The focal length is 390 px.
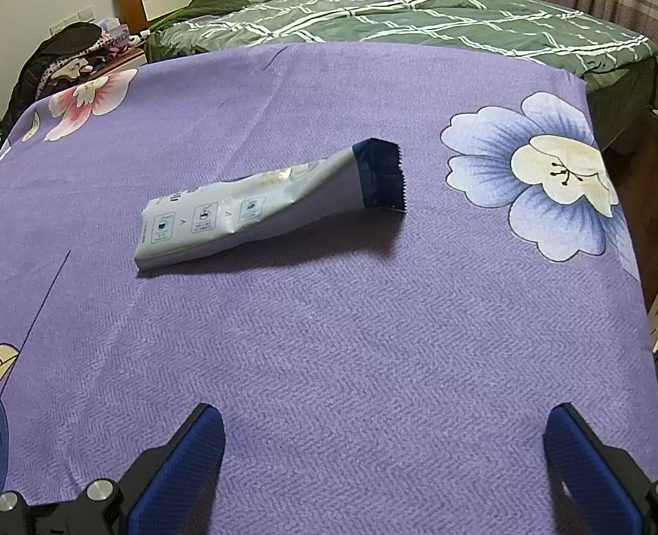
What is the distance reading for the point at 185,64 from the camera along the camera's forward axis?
0.309m

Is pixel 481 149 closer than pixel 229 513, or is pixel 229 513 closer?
pixel 229 513

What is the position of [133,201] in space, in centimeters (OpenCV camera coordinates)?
(-11.7, -4.1, 20.7)

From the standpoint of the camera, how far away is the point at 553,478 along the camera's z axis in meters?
0.089

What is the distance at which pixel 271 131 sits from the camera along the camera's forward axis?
0.230 m

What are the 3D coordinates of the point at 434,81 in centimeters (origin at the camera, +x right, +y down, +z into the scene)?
(6.8, -13.0, 23.7)

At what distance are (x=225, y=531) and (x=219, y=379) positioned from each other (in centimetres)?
5.2

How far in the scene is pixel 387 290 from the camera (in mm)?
143

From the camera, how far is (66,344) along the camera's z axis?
0.480 feet

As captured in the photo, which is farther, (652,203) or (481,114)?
(652,203)

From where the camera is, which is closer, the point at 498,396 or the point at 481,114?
the point at 498,396

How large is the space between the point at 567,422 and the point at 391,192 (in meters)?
0.114

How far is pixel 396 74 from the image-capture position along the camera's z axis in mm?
247

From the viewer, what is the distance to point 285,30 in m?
0.997

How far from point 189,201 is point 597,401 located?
18.6 centimetres

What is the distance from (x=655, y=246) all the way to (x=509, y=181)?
151.0cm

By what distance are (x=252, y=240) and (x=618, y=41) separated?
169.6 centimetres

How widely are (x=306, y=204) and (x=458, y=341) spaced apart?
80mm

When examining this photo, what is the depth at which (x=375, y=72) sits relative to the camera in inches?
9.87

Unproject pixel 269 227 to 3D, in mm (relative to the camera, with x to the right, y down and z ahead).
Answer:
(-25, -16, 159)

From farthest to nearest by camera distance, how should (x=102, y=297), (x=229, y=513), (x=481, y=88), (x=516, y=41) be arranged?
(x=516, y=41) > (x=481, y=88) > (x=102, y=297) > (x=229, y=513)

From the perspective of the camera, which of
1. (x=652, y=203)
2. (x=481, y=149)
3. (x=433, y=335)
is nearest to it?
(x=433, y=335)

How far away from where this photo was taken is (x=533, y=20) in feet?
3.550
